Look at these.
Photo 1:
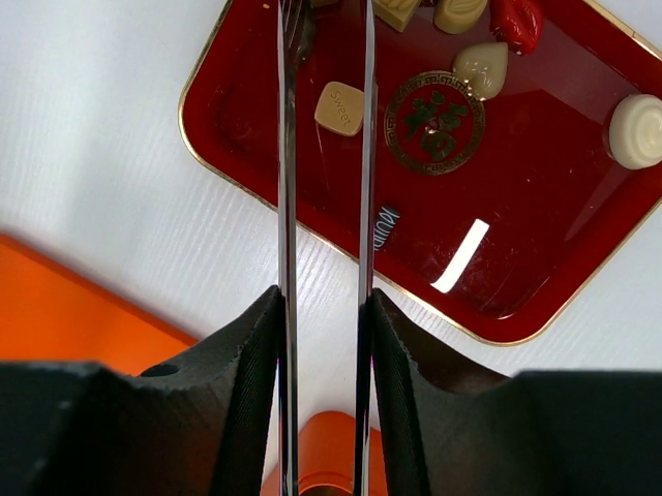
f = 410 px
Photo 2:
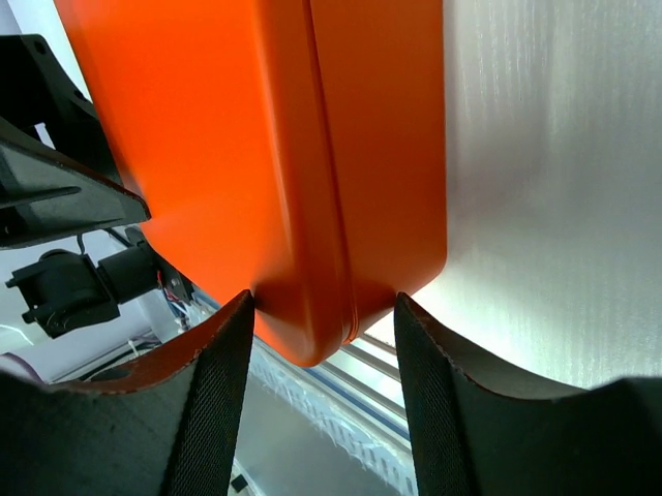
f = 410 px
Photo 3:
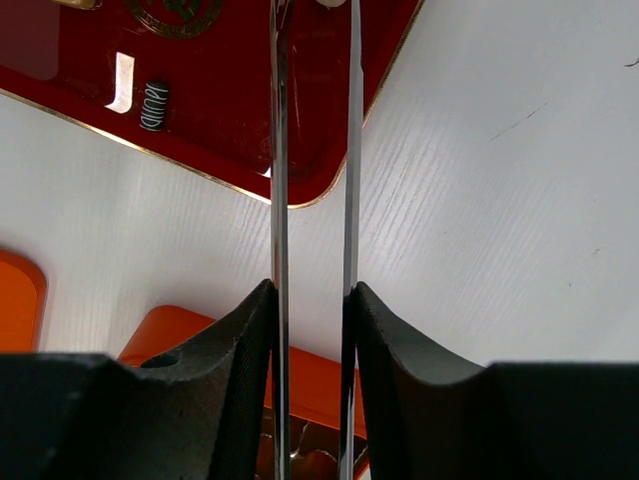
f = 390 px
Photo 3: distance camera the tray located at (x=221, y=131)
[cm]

~22.7 cm

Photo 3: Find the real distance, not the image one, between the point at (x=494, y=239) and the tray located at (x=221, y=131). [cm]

~18.8 cm

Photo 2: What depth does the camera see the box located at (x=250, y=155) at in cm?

~10.2 cm

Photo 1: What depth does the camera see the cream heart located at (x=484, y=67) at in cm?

~20.5 cm

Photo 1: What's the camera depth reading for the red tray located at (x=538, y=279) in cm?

~24.2 cm

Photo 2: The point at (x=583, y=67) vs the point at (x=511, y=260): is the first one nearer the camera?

yes

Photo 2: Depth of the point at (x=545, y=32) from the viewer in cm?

~10.2 cm

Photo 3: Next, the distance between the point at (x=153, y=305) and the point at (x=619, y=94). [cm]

~32.6 cm

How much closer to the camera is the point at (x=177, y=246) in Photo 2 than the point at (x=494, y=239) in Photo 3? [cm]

6.5 cm

